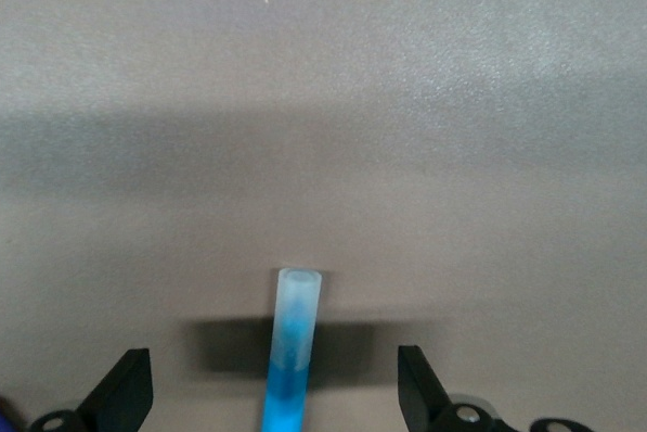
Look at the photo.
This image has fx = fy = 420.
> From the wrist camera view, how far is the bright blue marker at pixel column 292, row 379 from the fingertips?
Roughly 1.5 cm.
